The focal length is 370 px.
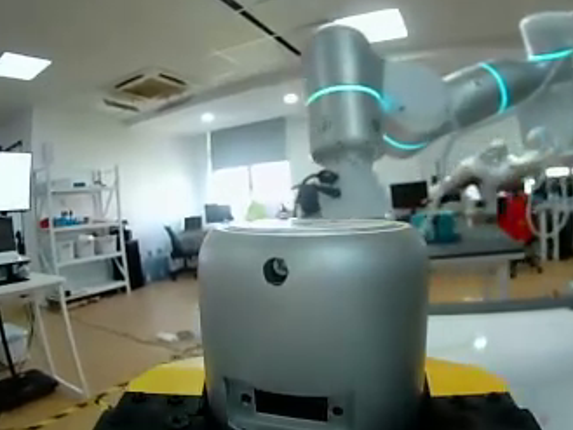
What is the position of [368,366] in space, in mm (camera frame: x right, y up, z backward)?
(15, -29, -66)

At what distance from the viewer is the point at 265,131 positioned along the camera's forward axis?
5.742 metres

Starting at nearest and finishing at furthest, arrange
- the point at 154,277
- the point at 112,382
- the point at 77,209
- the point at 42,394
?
the point at 42,394 < the point at 112,382 < the point at 77,209 < the point at 154,277

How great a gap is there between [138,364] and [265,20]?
9.623ft

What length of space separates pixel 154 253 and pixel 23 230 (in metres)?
2.174

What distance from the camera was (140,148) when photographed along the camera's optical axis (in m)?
5.559

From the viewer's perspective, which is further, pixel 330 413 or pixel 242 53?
pixel 242 53

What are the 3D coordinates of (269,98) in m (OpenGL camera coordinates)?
(-0.253, 1.569, -4.813)

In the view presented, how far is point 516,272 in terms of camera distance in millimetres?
3513

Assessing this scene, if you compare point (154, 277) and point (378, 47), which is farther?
point (154, 277)

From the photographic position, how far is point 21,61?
8.832 feet

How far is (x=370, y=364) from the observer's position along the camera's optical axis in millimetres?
66

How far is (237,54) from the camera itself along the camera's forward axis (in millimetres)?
3587

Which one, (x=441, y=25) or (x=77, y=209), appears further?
(x=77, y=209)

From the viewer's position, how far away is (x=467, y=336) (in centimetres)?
58.4

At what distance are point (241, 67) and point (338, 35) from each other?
380.9 centimetres

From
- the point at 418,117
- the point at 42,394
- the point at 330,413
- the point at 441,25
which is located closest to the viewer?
the point at 330,413

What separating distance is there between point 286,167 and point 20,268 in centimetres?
434.9

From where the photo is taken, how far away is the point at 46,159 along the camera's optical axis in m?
4.128

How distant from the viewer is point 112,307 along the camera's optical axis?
3.960 meters

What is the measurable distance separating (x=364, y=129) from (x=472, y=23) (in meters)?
3.472

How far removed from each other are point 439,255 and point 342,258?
1.669m

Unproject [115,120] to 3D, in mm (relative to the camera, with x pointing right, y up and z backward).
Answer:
(-2666, 1416, -5155)
